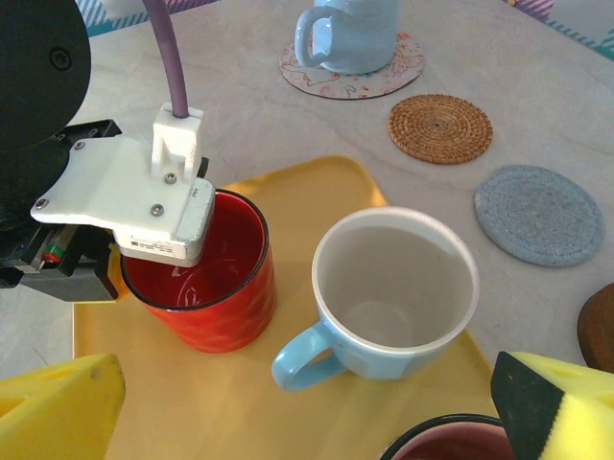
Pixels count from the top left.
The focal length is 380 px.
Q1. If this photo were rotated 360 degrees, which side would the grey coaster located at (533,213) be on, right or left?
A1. right

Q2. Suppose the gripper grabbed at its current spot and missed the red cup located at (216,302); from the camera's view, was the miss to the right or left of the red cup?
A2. right

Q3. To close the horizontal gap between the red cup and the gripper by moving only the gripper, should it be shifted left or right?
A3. left

